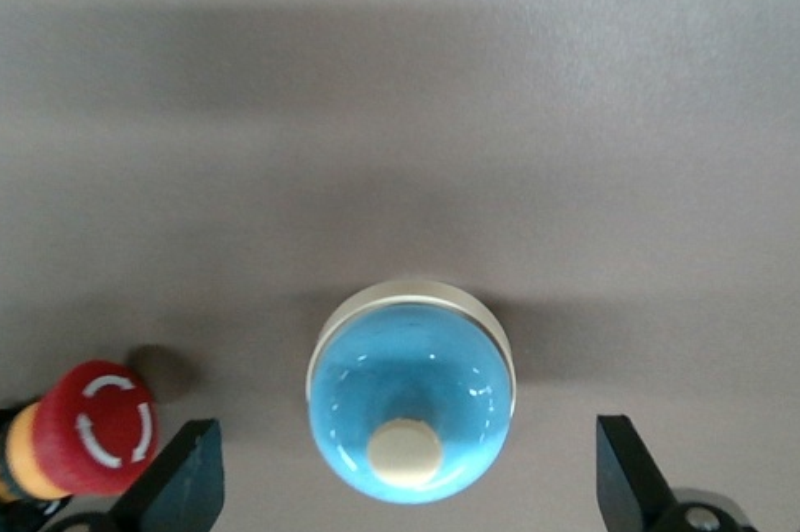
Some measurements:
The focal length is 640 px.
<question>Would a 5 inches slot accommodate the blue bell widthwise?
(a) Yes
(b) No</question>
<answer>(a) Yes</answer>
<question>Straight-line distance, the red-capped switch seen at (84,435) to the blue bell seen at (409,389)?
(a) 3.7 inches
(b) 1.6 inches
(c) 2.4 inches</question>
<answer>(a) 3.7 inches</answer>
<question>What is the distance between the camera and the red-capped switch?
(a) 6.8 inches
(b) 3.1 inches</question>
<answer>(a) 6.8 inches</answer>
